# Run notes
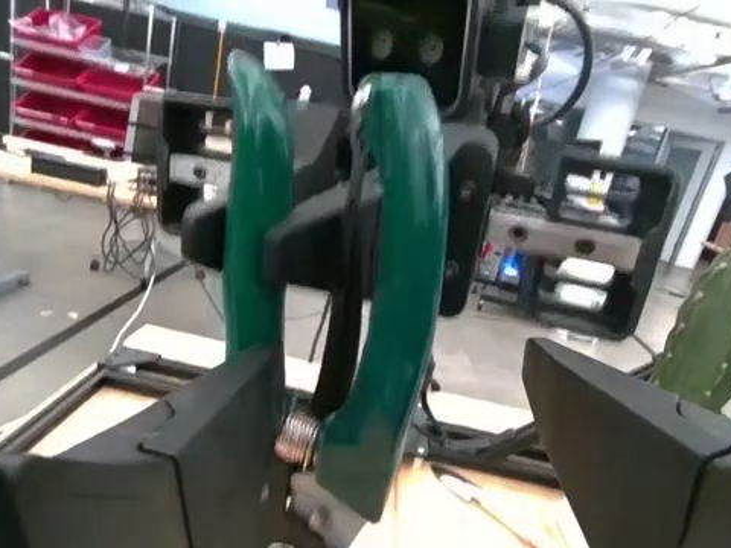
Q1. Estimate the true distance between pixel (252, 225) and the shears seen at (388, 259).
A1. Somewhere around 0.1 feet.

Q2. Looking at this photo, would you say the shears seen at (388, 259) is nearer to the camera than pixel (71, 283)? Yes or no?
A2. Yes.

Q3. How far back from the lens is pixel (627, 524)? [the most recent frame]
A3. I'd estimate 0.2 feet.

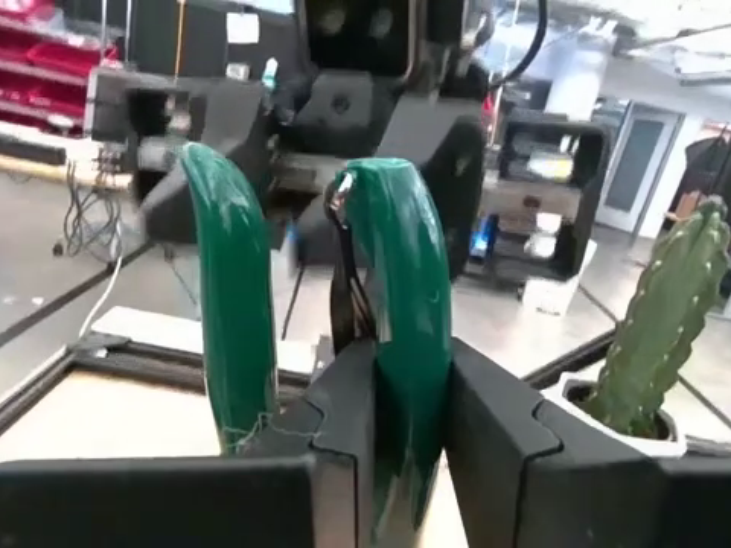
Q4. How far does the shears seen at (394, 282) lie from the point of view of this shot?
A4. Roughly 0.3 feet from the viewpoint.

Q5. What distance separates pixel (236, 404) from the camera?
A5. Roughly 0.3 feet.

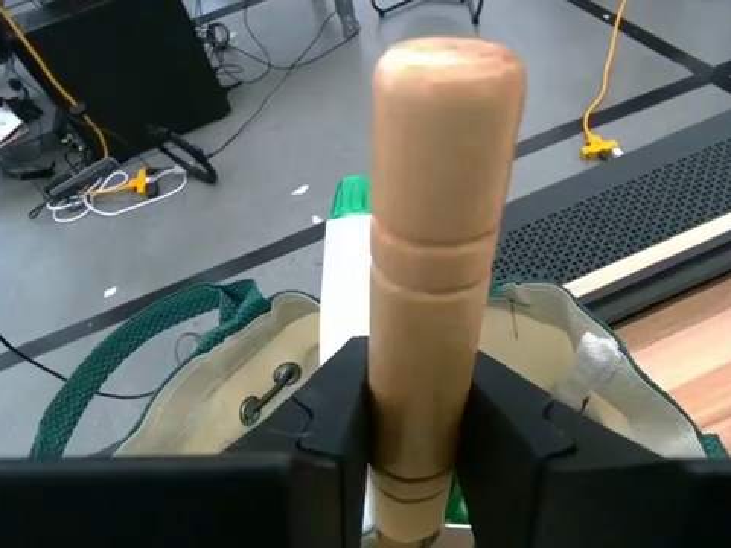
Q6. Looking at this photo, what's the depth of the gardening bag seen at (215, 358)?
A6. Looks like 0.5 feet.

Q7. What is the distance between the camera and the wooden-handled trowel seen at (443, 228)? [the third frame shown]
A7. Close to 0.2 feet.

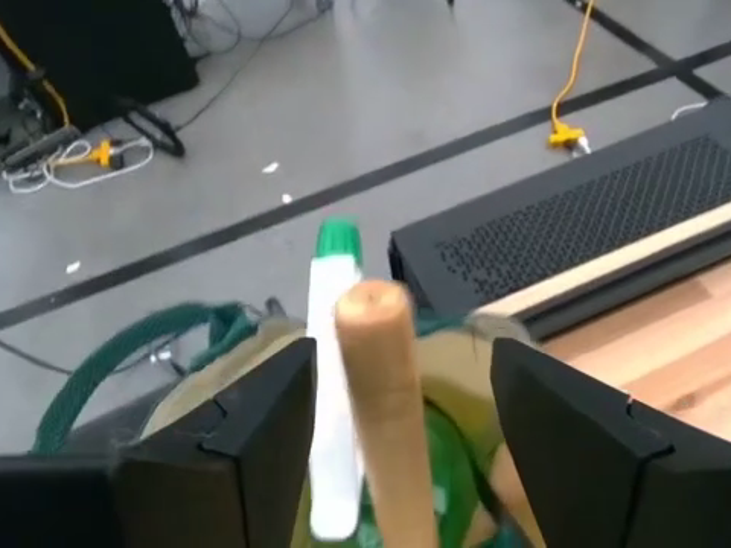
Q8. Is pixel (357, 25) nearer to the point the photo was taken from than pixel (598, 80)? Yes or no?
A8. No.

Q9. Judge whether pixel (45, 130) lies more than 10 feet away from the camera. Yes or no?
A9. No.

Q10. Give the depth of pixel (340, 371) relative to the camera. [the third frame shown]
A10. Its depth is about 0.3 feet.

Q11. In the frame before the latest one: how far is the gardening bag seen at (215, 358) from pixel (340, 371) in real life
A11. Around 0.3 feet, point to point.

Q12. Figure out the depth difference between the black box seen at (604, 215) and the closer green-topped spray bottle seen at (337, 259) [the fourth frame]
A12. 1.4 feet.

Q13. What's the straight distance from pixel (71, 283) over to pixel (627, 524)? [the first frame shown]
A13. Around 10.9 feet.

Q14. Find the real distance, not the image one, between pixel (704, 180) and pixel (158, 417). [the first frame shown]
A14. It comes to 19.4 feet.

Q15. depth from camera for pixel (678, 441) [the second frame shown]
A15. I'd estimate 1.6 feet.

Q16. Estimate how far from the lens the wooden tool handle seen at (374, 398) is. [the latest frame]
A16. 0.4 feet.

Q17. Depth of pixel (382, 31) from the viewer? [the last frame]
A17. 7.3 feet or so.

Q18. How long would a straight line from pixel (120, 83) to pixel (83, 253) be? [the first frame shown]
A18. 6.8 feet or so.

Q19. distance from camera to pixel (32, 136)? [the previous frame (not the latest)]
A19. It's about 7.2 feet away.

